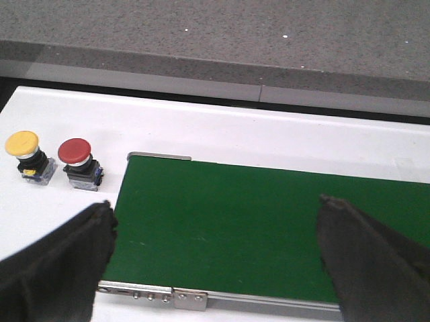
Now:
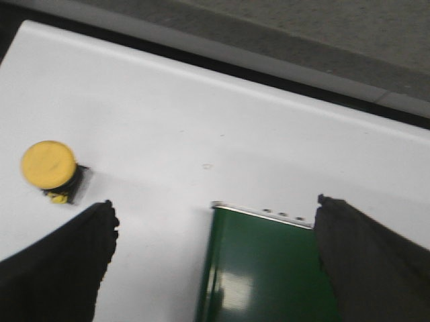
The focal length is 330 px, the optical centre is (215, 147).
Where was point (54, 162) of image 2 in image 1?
[25, 140]
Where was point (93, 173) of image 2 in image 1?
[57, 165]
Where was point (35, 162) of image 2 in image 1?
[14, 141]
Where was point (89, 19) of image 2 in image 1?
[57, 77]
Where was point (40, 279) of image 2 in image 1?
on the gripper
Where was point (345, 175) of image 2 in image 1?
[241, 147]
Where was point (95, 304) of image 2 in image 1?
on the gripper
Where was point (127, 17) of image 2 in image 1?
[79, 70]
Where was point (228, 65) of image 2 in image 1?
[154, 93]
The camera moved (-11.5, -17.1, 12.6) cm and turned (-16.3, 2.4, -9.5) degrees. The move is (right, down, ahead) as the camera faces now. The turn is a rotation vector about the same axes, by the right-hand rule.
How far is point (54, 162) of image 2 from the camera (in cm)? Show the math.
Same point in image 1: (25, 140)
Lens distortion: small
Corrected for the turn = (25, 140) rotated by (16.3, -2.4, 9.5) degrees = (5, 5)
Disparity in y = 5 - 162 = -157 px
Pixels from centre = 5 - 147 = -142 px
Depth = (focal length * move down - pixels from centre * move ahead) / disparity = (330 * (-17.1) - (-142) * 12.6) / (-157) = (-5643 - (-1789.2)) / (-157) = -3853.8 / (-157) = 24.5 cm
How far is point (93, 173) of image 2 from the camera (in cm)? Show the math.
Same point in image 1: (57, 165)
Lens distortion: small
Corrected for the turn = (57, 165) rotated by (16.3, -2.4, 9.5) degrees = (40, 40)
Disparity in y = 40 - 173 = -133 px
Pixels from centre = 40 - 147 = -107 px
Depth = (focal length * move down - pixels from centre * move ahead) / disparity = (330 * (-17.1) - (-107) * 12.6) / (-133) = (-5643 - (-1348.2)) / (-133) = -4294.8 / (-133) = 32.3 cm
